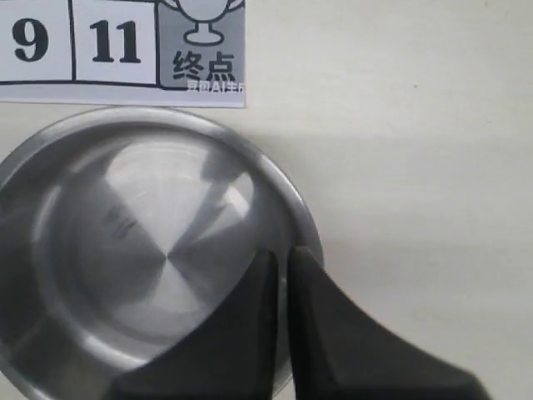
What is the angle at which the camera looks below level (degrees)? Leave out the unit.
79

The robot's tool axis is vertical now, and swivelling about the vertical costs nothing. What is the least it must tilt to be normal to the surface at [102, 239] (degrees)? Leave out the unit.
1

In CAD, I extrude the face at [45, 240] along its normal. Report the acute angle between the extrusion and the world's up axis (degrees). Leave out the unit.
22

